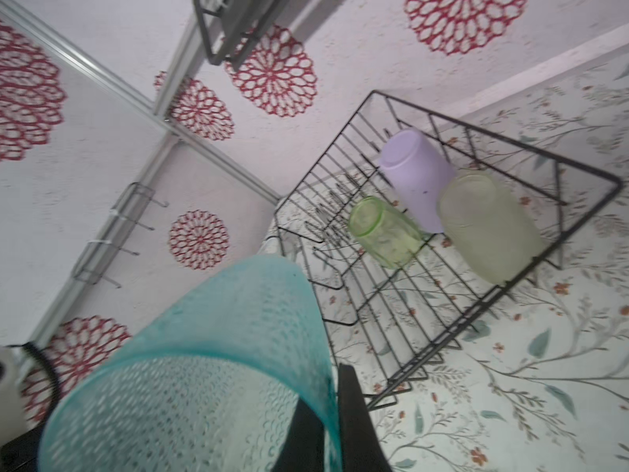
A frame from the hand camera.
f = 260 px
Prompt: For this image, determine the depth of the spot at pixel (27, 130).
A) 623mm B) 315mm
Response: A

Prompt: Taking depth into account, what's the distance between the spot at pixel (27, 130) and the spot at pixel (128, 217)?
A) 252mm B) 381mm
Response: A

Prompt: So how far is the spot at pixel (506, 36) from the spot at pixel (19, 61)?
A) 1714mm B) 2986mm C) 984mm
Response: C

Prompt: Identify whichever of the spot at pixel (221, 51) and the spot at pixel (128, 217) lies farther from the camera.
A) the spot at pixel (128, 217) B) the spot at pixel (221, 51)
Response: A

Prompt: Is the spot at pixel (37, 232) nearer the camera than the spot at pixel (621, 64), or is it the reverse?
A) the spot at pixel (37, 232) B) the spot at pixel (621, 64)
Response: B

